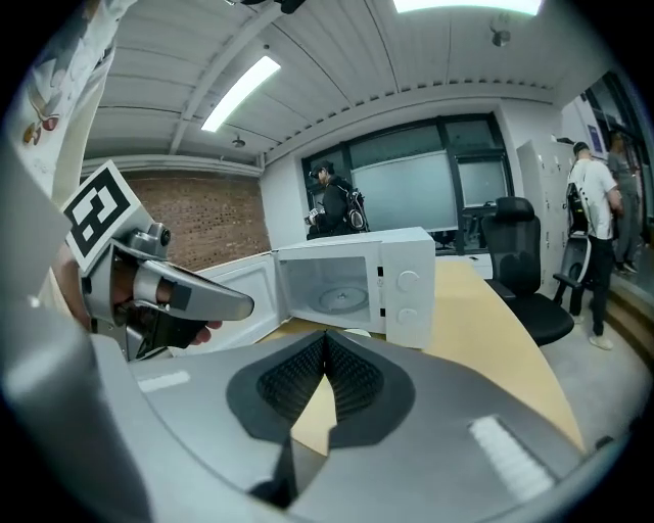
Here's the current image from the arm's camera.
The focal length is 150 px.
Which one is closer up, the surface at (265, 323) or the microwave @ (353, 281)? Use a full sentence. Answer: Between the surface at (265, 323) and the microwave @ (353, 281), the one that comes first in depth is the surface at (265, 323).
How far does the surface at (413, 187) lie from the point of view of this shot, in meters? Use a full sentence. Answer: The surface at (413, 187) appears at a camera distance of 2.070 m.
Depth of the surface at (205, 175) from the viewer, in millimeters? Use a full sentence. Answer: Along the camera's viewing axis, the surface at (205, 175) is 2251 mm out.
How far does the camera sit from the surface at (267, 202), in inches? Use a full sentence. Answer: From the viewpoint of this photo, the surface at (267, 202) is 130.5 in away.
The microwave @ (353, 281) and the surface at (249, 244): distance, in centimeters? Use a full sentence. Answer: A straight line from the microwave @ (353, 281) to the surface at (249, 244) would be 314.5 cm long.
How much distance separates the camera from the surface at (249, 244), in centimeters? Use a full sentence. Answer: Along the camera's viewing axis, the surface at (249, 244) is 318.7 cm out.
